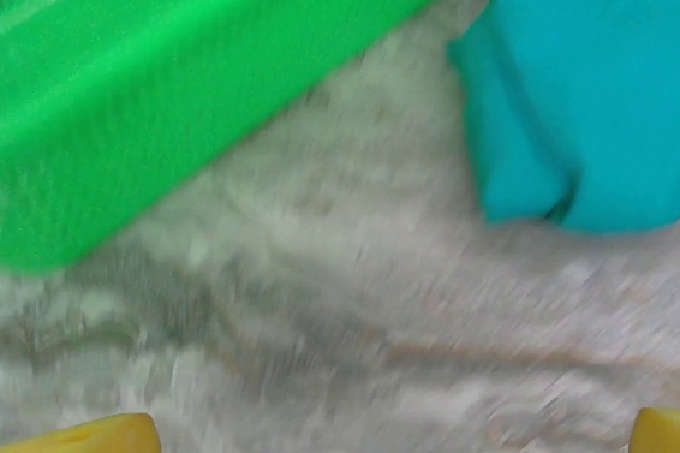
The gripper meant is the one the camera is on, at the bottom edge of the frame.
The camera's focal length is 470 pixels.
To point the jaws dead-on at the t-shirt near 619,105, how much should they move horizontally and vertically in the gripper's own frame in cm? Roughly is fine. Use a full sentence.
In the plane normal to the approach direction, the tool must move to align with the t-shirt near 619,105 by 9 cm right and 5 cm up.
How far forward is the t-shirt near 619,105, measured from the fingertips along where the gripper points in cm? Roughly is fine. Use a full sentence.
Along the tool axis, the t-shirt near 619,105 sits beyond the tool tip by 12 cm.
